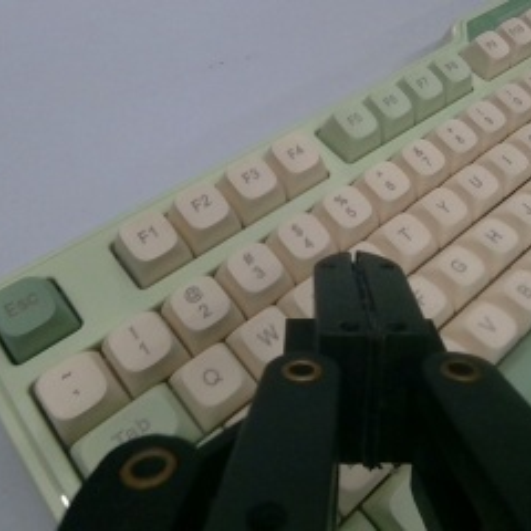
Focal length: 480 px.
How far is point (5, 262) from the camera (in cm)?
17.9
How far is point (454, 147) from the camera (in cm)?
17.7
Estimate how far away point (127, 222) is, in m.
0.143
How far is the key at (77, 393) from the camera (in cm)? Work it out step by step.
True size: about 1.7 cm
Edges: (58, 365), (97, 422)
Apparent size = sqrt((97 - 58)^2 + (422 - 365)^2) = 69 px
Depth = focal length * true size / apparent size = 480 * 1.7 / 69 = 11.8 cm
